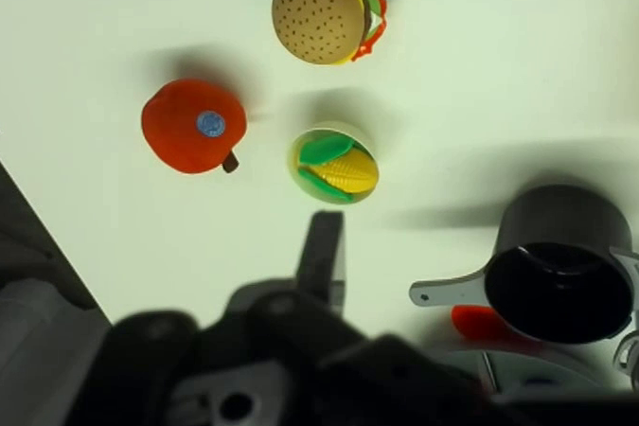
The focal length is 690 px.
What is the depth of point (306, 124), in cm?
61.1
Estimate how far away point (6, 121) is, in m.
0.699
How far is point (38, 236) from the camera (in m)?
2.210
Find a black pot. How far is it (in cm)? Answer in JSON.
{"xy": [565, 283], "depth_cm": 60.9}
